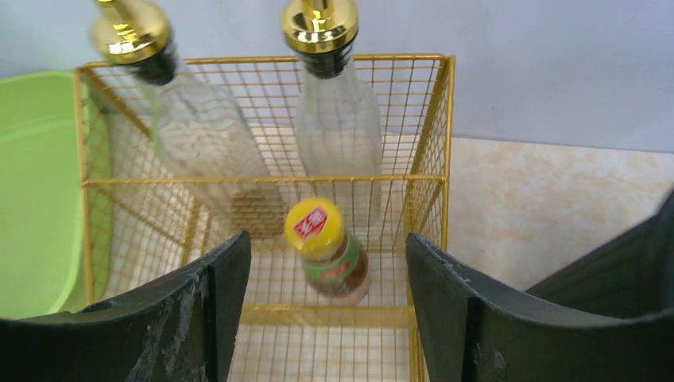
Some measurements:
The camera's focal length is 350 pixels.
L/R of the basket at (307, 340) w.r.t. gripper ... left
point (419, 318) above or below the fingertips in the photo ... below
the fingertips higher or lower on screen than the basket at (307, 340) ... higher
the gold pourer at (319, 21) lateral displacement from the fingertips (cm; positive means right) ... -0.4
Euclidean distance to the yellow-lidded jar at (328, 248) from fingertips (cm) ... 4.3
